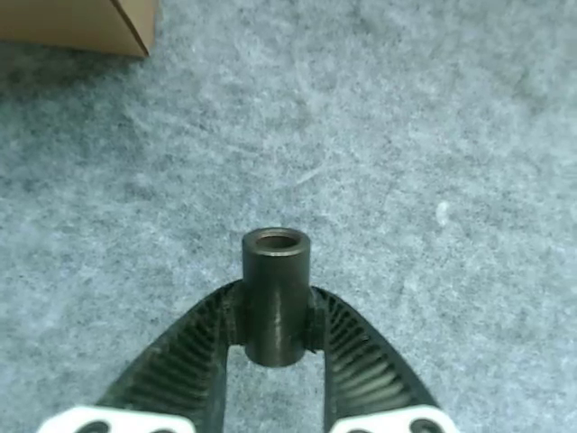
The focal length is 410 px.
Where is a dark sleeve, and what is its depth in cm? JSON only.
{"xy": [275, 271], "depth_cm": 10.4}
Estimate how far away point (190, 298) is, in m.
0.150
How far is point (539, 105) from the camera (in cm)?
16.6
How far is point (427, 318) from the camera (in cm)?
15.7
